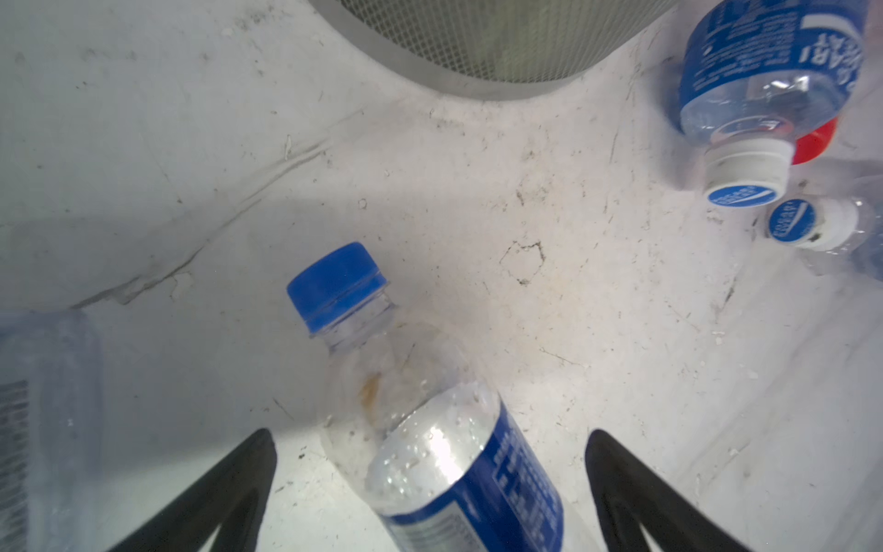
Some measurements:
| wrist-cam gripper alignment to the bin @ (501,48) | right: 0.026 m, then up: 0.106 m |
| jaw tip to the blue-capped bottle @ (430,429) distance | 0.010 m |
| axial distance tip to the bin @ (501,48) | 0.081 m |
